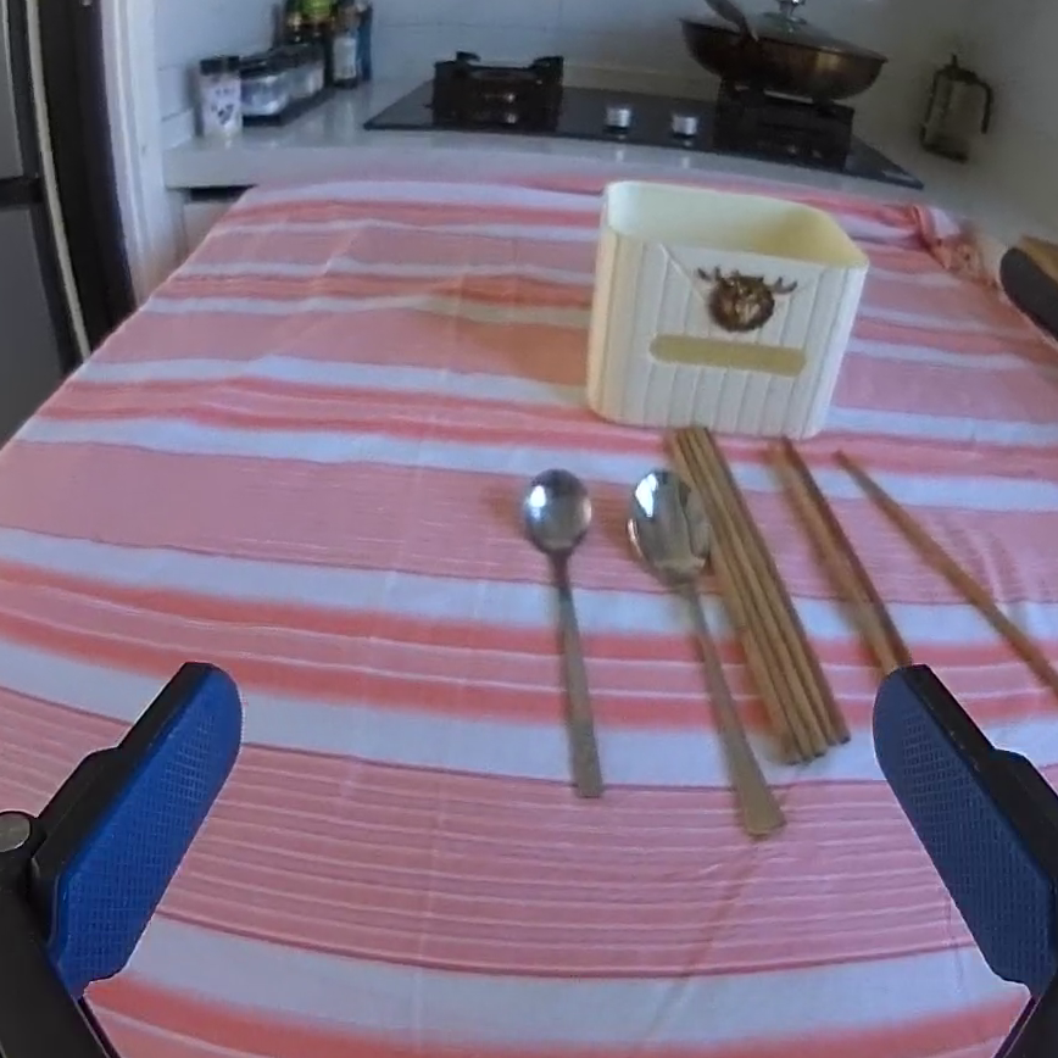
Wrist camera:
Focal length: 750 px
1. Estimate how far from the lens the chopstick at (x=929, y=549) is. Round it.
39 cm
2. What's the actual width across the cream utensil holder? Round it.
16 cm
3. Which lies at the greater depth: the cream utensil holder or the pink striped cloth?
the cream utensil holder
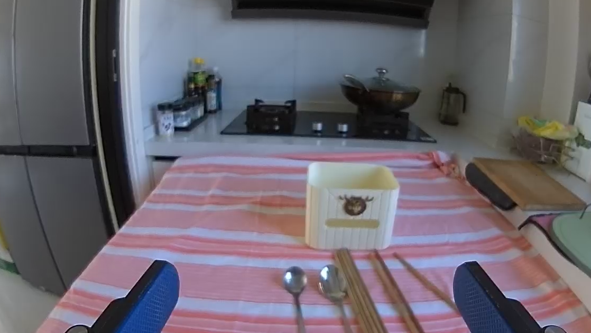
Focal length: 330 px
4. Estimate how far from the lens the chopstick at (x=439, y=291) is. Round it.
47 cm
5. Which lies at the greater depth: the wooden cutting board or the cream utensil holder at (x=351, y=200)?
the wooden cutting board
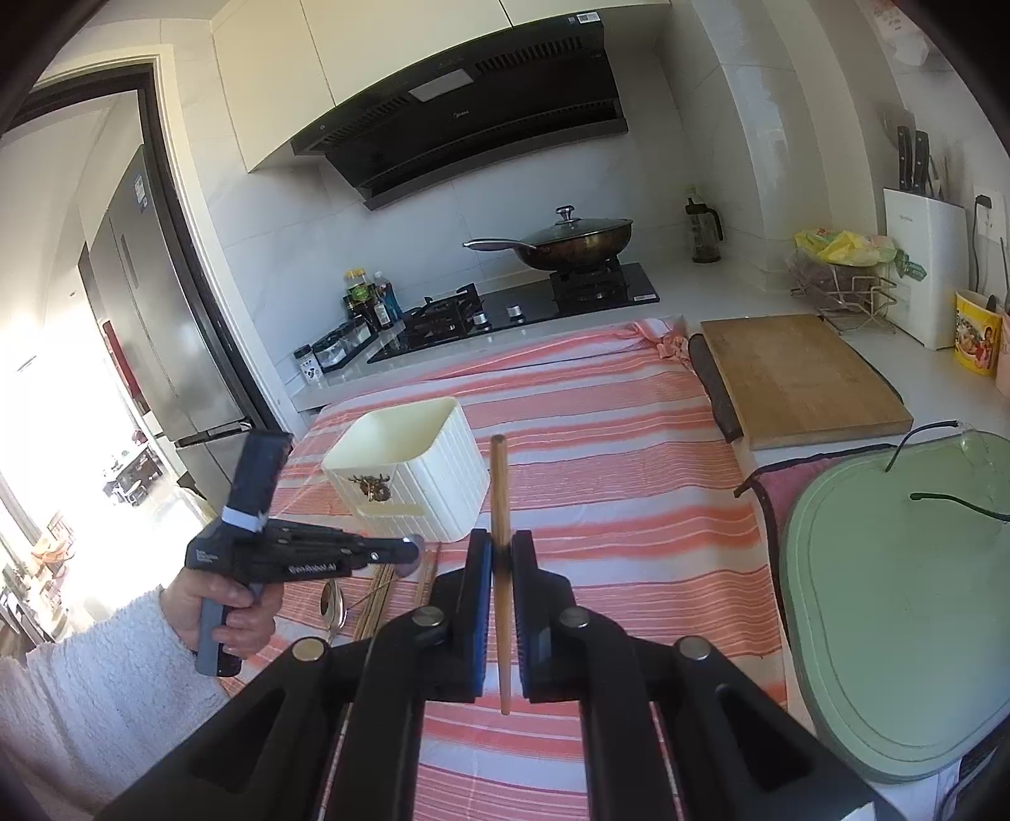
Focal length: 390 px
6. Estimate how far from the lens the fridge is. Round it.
105 cm
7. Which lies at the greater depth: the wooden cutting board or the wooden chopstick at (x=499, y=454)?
the wooden cutting board
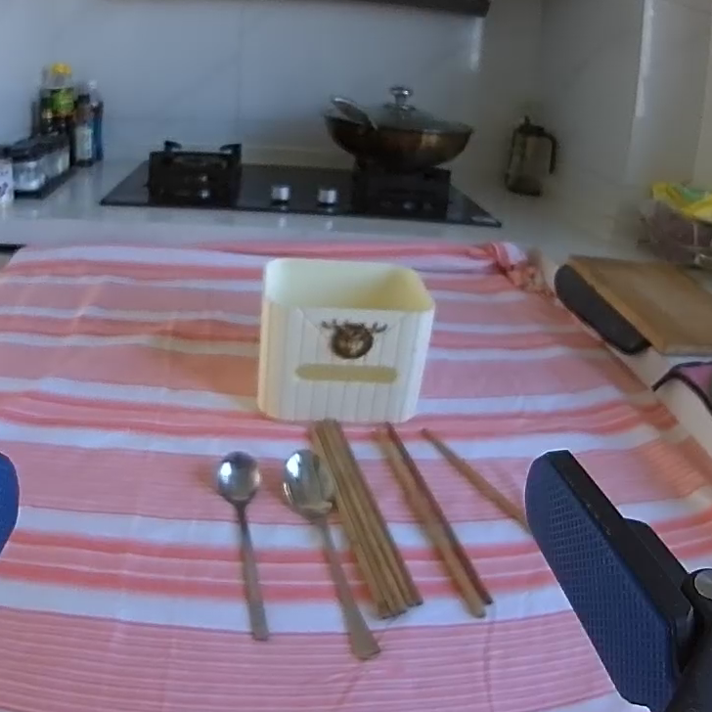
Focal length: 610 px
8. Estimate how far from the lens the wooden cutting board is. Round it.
66 cm
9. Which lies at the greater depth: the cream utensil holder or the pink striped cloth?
the cream utensil holder
